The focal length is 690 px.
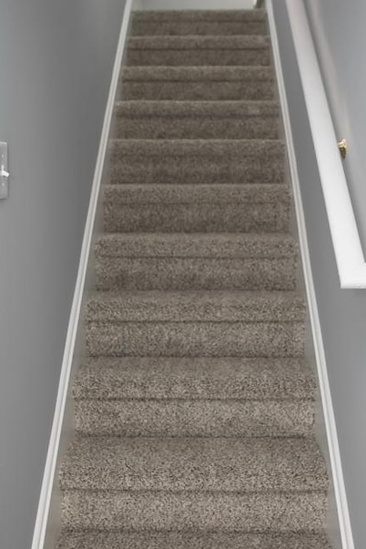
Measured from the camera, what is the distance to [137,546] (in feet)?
6.55

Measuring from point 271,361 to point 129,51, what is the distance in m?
2.34

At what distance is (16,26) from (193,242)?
1.24 metres

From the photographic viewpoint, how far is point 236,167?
125 inches

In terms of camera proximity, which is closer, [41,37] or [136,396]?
[41,37]

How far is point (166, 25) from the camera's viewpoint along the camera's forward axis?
169 inches

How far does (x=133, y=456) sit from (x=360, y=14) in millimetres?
1417

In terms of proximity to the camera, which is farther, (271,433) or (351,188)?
(271,433)

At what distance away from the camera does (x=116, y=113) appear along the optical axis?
136 inches

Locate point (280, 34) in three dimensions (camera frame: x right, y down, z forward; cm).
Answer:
(52, -128, 366)

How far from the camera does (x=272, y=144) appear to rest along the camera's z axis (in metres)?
3.19

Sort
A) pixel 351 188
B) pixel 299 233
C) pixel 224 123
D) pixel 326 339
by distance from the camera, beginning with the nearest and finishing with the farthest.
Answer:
pixel 351 188
pixel 326 339
pixel 299 233
pixel 224 123

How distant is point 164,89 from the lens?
3727mm

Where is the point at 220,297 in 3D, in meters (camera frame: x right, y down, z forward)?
(0.14, 0.09, 2.56)

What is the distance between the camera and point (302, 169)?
2761 mm

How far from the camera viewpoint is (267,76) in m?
3.71

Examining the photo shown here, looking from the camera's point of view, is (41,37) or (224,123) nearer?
(41,37)

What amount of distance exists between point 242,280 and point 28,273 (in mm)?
1103

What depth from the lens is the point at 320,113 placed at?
190cm

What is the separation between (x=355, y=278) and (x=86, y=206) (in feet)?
4.92

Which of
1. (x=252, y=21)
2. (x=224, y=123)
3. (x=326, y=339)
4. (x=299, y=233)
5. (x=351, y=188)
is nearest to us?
(x=351, y=188)

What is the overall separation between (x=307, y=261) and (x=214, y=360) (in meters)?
0.53

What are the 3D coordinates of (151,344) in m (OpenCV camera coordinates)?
(-0.11, 0.26, 2.52)
